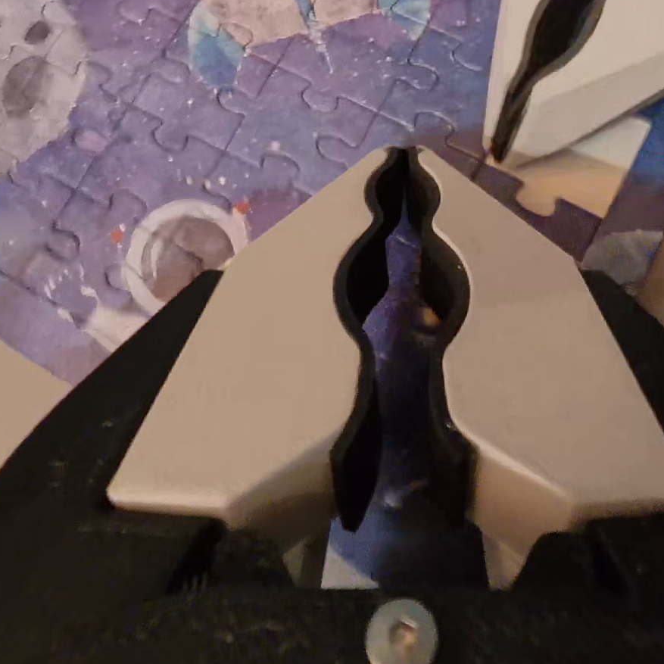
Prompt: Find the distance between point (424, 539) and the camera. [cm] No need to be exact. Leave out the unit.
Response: 14

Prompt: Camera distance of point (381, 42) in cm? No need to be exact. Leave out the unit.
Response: 15

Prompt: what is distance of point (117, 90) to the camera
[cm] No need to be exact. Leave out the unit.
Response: 17

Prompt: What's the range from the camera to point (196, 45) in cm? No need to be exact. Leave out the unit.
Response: 16

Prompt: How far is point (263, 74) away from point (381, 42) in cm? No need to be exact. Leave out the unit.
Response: 3

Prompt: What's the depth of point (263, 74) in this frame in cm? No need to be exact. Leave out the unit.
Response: 16

